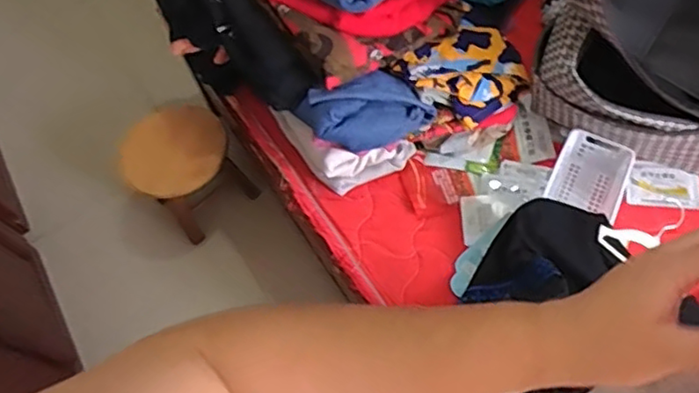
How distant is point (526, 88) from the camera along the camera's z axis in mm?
1210

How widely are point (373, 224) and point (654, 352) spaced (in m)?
0.89

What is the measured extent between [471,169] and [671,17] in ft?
1.49

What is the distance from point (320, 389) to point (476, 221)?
2.768 feet

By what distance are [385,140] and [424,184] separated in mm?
128

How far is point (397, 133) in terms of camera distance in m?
1.17

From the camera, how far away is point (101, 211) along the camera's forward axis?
1843mm

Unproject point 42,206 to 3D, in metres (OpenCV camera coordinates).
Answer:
(-0.847, 0.022, 1.851)

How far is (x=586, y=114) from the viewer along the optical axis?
108.6cm

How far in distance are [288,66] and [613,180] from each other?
0.65 meters

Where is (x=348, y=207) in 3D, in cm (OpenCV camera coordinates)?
(0.1, 1.9, 124.1)

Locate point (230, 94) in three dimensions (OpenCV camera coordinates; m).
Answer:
(-0.252, -0.221, 1.376)

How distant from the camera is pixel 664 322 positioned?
33.1cm

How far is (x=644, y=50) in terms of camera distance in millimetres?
1057

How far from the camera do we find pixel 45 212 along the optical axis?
72.77 inches

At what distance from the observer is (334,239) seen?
1.22m

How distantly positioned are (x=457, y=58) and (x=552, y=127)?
25.4cm

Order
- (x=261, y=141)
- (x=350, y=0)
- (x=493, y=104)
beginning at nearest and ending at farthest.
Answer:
(x=350, y=0) < (x=493, y=104) < (x=261, y=141)

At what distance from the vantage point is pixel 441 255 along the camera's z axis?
1162mm

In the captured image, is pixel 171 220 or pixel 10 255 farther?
pixel 171 220

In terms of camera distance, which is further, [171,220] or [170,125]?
[171,220]

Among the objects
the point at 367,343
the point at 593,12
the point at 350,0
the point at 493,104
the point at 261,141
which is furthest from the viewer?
the point at 261,141

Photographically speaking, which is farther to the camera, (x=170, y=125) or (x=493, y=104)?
(x=170, y=125)
